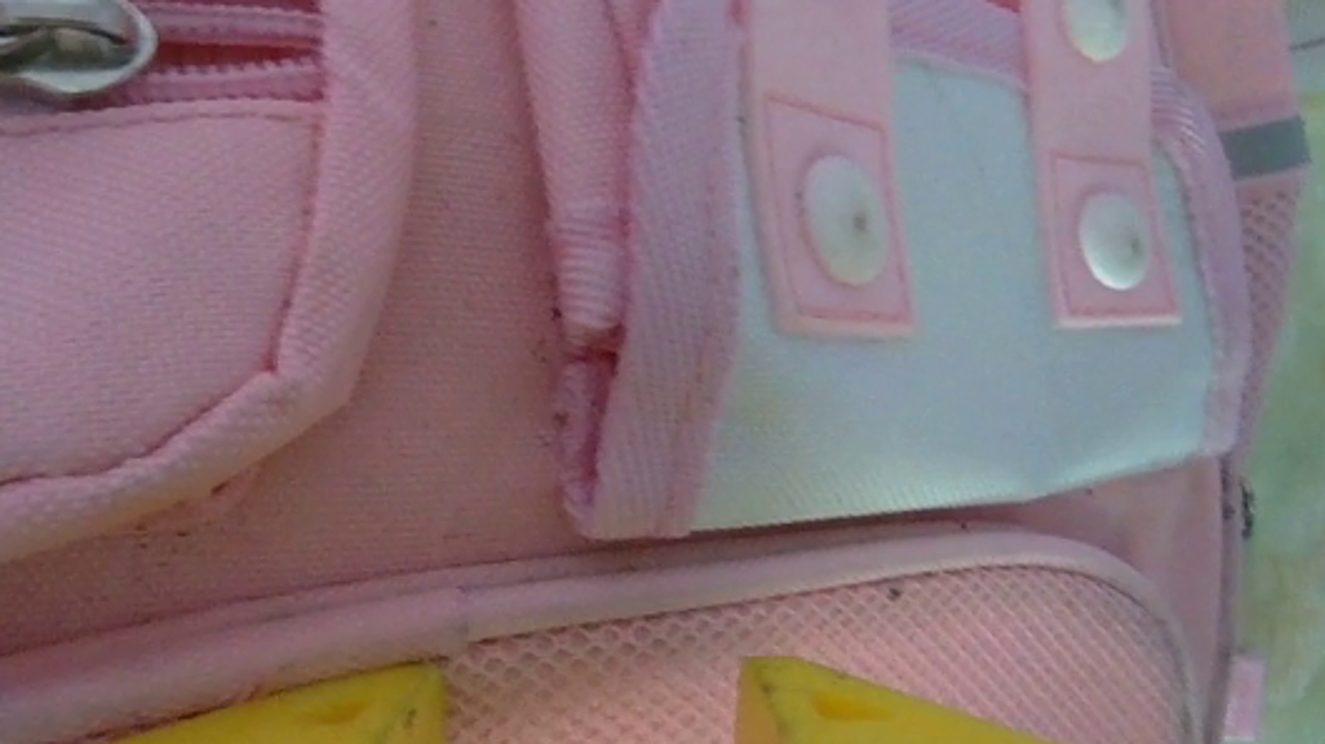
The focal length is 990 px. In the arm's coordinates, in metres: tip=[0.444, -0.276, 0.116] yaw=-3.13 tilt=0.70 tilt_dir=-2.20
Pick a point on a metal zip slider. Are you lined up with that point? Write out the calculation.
Metal zip slider: at (31, 21)
Spot straight below the gripper: (582, 642)
Error right in the image ≈ -0.047 m
Error up in the image ≈ 0.052 m
Image right, in the arm's axes = (cos(yaw), sin(yaw)) = (cos(-3.13), sin(-3.13)) = (-1.000, -0.012)
Image up, in the arm's axes = (-sin(yaw), cos(yaw)) = (0.012, -1.000)
Move = error right × image right + error up × image up = -0.047 × (-1.000, -0.012) + 0.052 × (0.012, -1.000) = (0.048, -0.051) m
Target = tip + move = (0.444, -0.276) + (0.048, -0.051) = (0.492, -0.327) m
Length of the move = √(0.048² + (-0.051)²) = 0.070 m
Lined up (within 0.02 m)? 0.070 ≥ 0.02, so no
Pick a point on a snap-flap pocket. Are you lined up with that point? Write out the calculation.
Snap-flap pocket: at (950, 286)
Spot straight below the gripper: (582, 642)
Error right in the image ≈ 0.042 m
Error up in the image ≈ 0.037 m
Image right, in the arm's axes = (cos(yaw), sin(yaw)) = (cos(-3.13), sin(-3.13)) = (-1.000, -0.012)
Image up, in the arm's axes = (-sin(yaw), cos(yaw)) = (0.012, -1.000)
Move = error right × image right + error up × image up = 0.042 × (-1.000, -0.012) + 0.037 × (0.012, -1.000) = (-0.042, -0.038) m
Target = tip + move = (0.444, -0.276) + (-0.042, -0.038) = (0.402, -0.314) m
Length of the move = √((-0.042)² + (-0.038)²) = 0.057 m
Lined up (within 0.02 m)? 0.057 ≥ 0.02, so no
